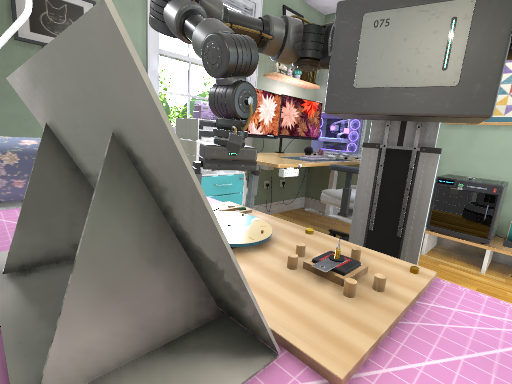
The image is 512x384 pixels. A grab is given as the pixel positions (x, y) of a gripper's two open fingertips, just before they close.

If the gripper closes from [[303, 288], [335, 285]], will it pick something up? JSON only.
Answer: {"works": false, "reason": "misses"}

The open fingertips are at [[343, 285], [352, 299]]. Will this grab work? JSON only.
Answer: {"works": true}

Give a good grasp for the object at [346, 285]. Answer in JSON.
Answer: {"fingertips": [[335, 288], [364, 296]]}

